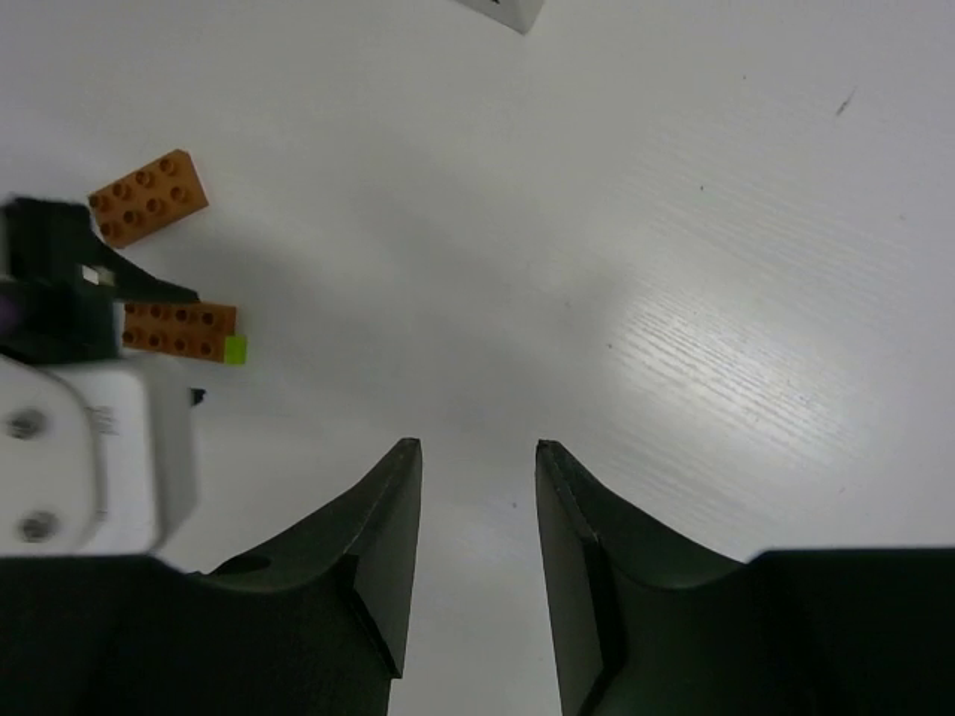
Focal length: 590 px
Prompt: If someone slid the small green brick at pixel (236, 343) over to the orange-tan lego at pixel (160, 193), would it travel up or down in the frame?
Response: up

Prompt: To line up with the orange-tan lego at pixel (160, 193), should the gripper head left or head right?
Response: left

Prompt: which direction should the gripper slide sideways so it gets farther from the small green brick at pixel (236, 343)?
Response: right

